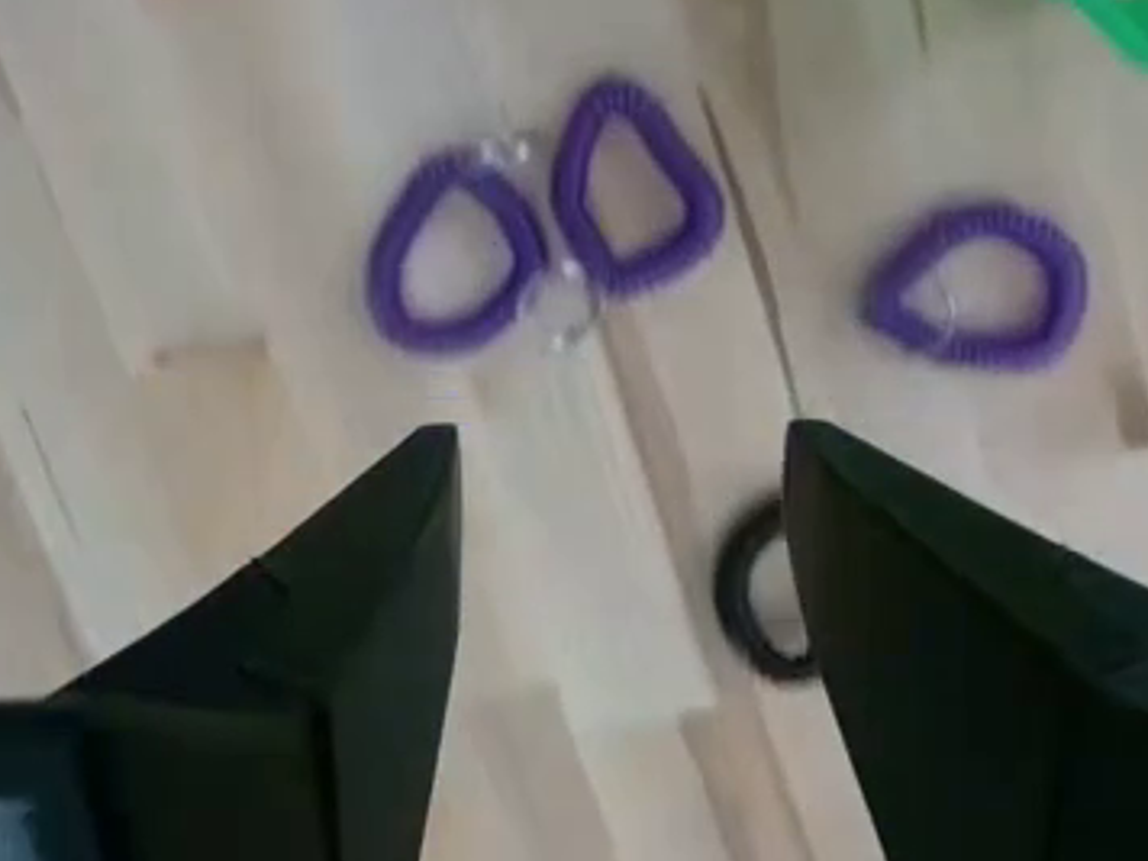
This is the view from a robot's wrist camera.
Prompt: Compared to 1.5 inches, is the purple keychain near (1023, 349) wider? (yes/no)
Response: yes

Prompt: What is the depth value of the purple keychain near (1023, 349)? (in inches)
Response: 10.5

